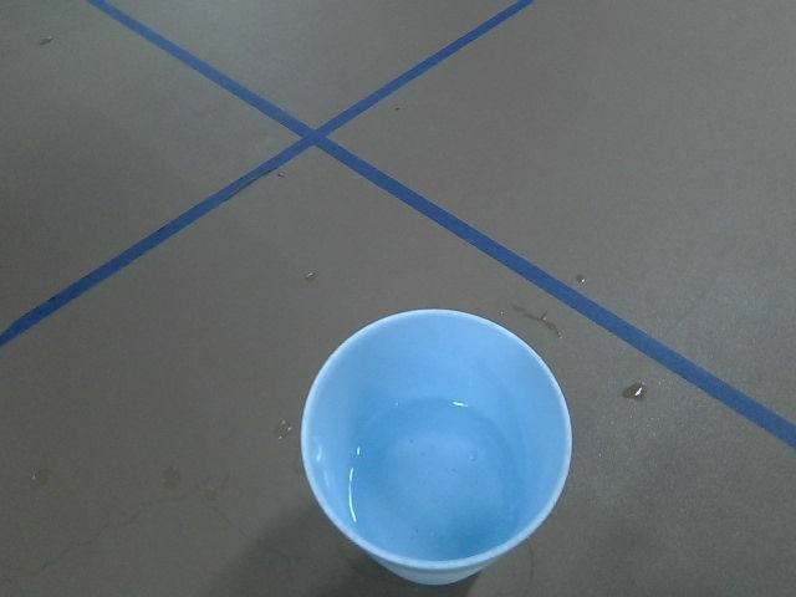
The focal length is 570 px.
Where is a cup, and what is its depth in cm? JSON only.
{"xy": [438, 434], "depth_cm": 23.5}
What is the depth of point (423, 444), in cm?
23.6
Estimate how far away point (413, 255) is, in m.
0.307
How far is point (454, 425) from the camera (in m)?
0.231
